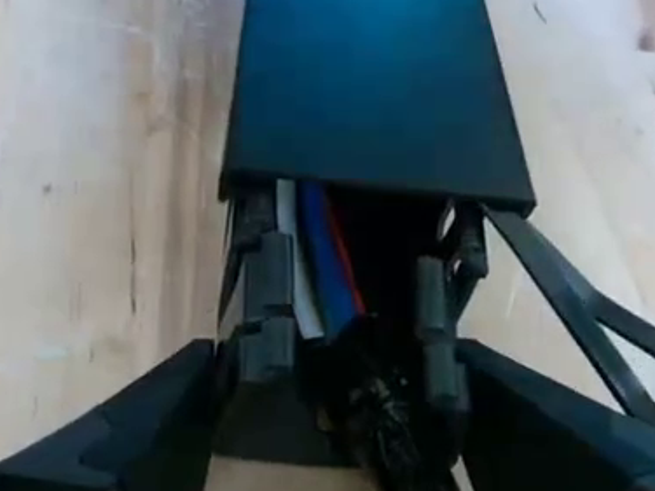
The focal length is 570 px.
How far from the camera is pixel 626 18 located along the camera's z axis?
24.7 cm

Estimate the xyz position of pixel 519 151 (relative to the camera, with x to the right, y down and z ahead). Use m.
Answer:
(0.035, -0.017, 0.109)

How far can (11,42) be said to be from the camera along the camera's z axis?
0.163 m

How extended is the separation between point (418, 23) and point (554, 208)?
0.076m

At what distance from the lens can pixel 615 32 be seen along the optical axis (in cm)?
24.0

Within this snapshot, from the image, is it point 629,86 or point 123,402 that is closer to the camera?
point 123,402

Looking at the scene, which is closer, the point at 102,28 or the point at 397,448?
the point at 397,448

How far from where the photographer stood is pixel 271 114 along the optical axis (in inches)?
4.12

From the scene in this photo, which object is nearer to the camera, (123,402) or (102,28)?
(123,402)

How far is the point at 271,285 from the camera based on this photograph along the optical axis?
0.291ft

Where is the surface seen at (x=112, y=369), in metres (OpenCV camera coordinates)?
(-0.044, 0.026, 0.112)

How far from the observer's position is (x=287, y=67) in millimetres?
113

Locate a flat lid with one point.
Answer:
(372, 60)

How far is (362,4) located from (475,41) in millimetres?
26

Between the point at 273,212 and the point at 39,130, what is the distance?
0.283 feet

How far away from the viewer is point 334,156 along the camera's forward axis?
0.101m

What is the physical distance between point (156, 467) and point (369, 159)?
0.200 ft

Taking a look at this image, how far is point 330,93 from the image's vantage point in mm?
110
